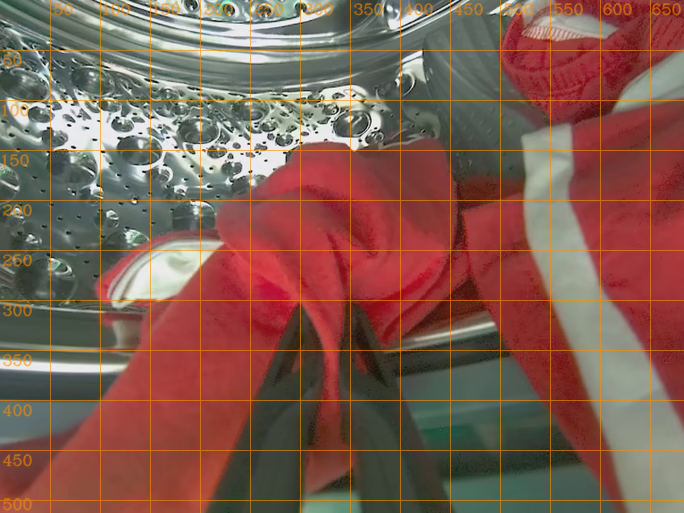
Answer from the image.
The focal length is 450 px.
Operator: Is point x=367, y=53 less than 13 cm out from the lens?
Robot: no
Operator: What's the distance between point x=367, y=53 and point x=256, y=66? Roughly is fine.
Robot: 8 cm
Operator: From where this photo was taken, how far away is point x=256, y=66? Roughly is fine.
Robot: 32 cm
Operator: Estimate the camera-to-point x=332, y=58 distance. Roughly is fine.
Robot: 32 cm
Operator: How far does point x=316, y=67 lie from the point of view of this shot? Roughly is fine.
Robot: 32 cm
